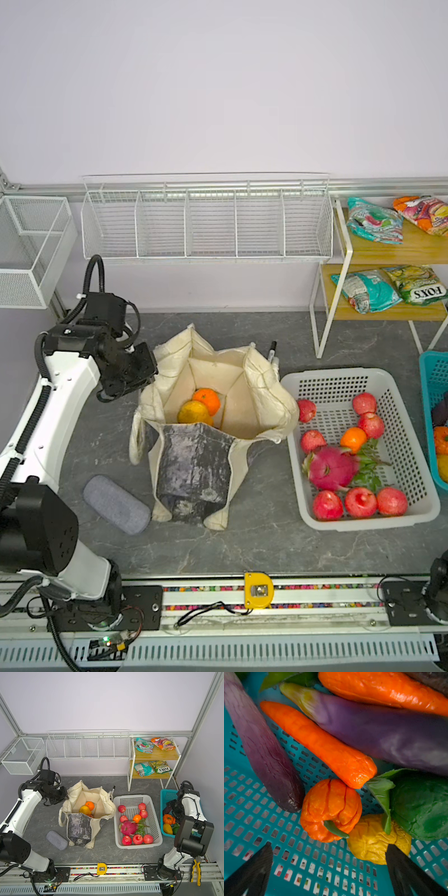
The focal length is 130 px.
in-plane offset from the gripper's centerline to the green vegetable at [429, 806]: Right: 88 millimetres; up: 19 millimetres.
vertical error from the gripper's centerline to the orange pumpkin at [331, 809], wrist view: Up: 8 millimetres.
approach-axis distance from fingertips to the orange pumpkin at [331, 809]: 35 millimetres.
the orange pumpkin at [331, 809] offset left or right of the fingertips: Right: 3 millimetres.
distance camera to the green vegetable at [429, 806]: 109 millimetres.
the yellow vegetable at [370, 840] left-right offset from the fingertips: Right: 48 millimetres.
